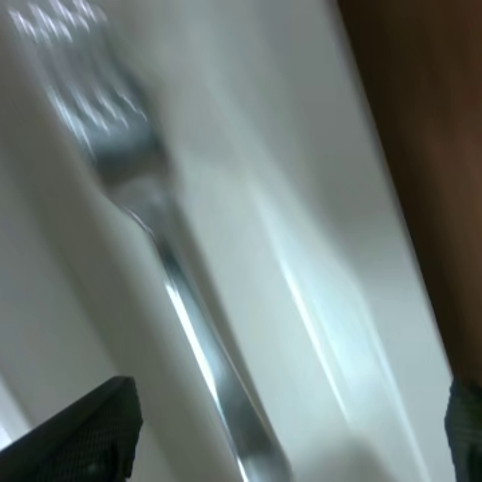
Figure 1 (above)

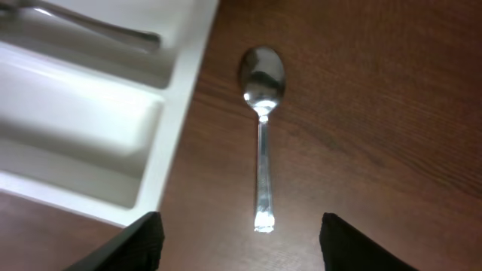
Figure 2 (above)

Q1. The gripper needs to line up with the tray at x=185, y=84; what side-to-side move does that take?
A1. left by 4 centimetres

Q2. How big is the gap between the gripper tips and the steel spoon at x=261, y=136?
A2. around 16 centimetres

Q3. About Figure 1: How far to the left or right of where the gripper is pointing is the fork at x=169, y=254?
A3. left by 4 centimetres

